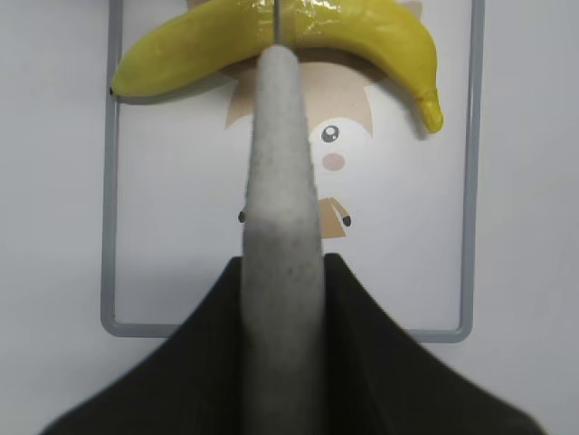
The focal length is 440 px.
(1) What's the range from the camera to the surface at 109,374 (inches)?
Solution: Roughly 10.7 inches from the viewpoint.
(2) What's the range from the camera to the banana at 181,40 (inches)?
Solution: Roughly 9.1 inches from the viewpoint.
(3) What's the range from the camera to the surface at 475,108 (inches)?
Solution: Roughly 10.6 inches from the viewpoint.
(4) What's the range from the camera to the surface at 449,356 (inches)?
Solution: Roughly 10.9 inches from the viewpoint.
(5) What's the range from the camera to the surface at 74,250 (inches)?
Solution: Roughly 10.6 inches from the viewpoint.
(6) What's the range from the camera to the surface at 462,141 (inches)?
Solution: Roughly 10.6 inches from the viewpoint.
